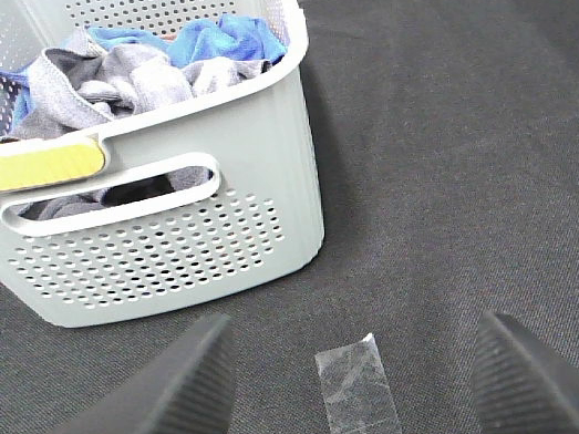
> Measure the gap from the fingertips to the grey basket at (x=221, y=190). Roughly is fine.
0.23 meters.
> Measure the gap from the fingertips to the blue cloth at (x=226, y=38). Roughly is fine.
0.44 meters.
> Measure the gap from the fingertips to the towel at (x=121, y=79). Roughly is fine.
0.39 meters.
